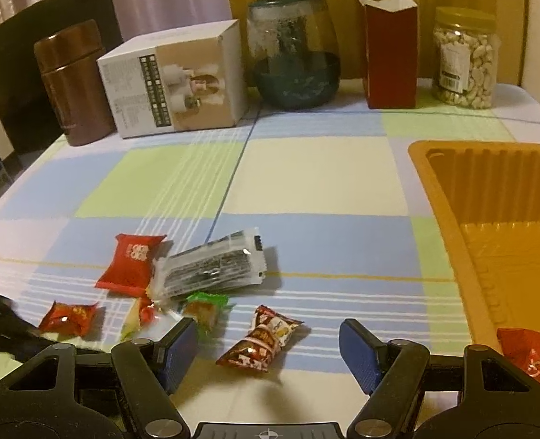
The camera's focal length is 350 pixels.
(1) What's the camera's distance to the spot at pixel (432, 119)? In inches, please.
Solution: about 16.3 inches
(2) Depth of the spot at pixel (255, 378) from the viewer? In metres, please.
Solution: about 0.193 metres
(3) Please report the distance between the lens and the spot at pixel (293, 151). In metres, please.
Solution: about 0.395 metres
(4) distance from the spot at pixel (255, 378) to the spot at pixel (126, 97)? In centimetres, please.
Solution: about 41.8 centimetres
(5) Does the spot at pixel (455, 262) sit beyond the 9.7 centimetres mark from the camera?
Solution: yes
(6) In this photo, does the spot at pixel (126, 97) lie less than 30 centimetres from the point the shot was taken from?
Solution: no
